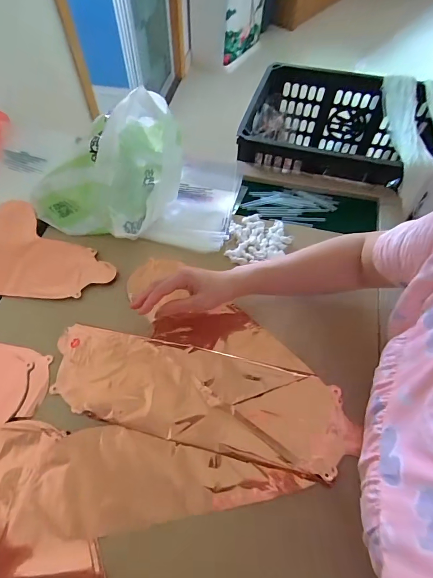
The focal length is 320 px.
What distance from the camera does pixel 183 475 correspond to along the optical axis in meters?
0.399

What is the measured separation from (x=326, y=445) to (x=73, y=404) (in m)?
0.335

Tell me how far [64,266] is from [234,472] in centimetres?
41.3

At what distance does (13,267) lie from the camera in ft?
1.785

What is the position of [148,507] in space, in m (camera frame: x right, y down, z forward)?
(-0.081, 0.260, 0.378)

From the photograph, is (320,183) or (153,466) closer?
(153,466)

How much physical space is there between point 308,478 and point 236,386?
0.136m

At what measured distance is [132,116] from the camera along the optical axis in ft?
1.879

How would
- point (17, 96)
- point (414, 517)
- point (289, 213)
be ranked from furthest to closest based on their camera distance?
point (17, 96) > point (289, 213) > point (414, 517)

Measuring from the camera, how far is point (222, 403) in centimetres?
43.8

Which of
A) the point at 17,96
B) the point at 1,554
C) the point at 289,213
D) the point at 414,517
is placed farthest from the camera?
the point at 17,96

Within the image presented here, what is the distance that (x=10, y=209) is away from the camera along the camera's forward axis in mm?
580

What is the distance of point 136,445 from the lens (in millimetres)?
407

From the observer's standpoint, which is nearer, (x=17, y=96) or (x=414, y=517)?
(x=414, y=517)

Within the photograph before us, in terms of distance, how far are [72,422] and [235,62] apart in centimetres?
266.0

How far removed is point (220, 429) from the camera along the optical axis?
1.389ft

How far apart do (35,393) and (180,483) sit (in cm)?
23.3

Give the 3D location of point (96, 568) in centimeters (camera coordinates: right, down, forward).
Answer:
(-13.1, 30.5, 33.9)

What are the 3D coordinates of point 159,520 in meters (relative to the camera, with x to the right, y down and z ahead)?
(-0.067, 0.271, 0.371)

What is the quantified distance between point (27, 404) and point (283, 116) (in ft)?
2.822

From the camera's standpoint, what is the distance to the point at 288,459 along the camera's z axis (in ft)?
1.337

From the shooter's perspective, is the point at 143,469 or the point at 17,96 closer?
the point at 143,469

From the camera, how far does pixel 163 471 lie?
1.307ft
